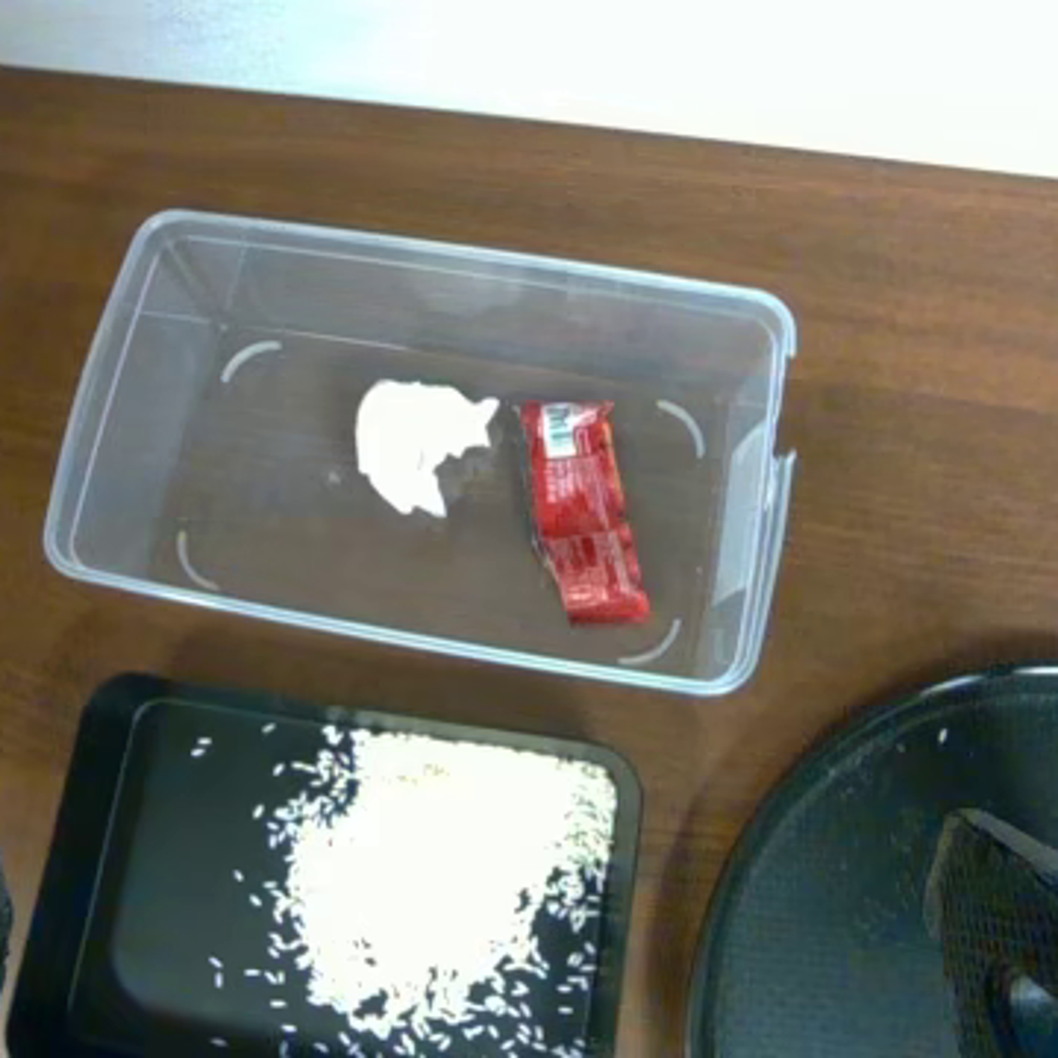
Question: Roughly how long would you say the red wrapper at pixel 586,545 is?
A. 33 mm
B. 117 mm
C. 62 mm
D. 17 mm
Answer: B

Question: I need the width of the red wrapper at pixel 586,545.
A. 48 mm
B. 277 mm
C. 86 mm
D. 154 mm
Answer: A

Question: For this image, determine the depth of the black tray at pixel 116,997.
A. 460 mm
B. 678 mm
C. 313 mm
D. 999 mm
Answer: A

